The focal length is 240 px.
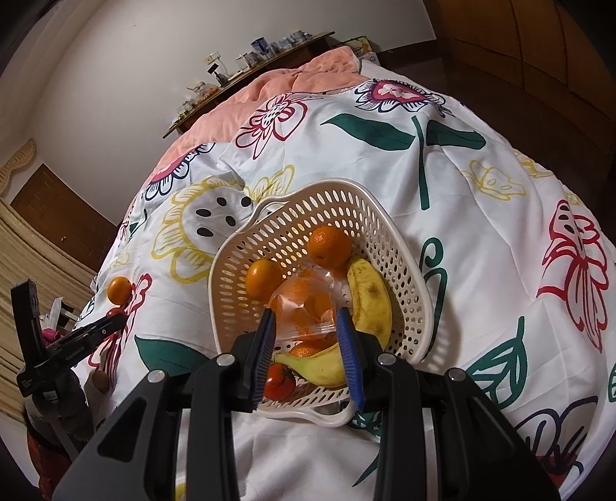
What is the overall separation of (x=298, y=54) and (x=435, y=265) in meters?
2.371

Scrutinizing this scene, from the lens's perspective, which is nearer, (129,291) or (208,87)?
(129,291)

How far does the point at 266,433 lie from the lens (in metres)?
0.129

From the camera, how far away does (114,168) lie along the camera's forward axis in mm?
2429

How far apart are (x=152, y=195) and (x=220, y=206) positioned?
0.862 feet

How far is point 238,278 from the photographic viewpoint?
22.9cm

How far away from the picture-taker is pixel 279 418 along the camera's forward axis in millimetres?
138

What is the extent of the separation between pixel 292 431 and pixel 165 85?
123.29 inches

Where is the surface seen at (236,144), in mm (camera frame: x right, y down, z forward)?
(-141, -223, 432)

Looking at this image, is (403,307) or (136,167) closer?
(403,307)

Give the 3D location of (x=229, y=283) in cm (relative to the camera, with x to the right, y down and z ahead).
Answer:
(-7.5, 2.8, 22.2)

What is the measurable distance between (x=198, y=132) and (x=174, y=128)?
1831mm

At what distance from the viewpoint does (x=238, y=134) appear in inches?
17.40

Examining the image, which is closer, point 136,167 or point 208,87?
point 208,87

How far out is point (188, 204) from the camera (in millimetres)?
291

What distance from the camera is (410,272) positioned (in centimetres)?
13.6

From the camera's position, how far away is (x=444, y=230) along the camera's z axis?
175 mm
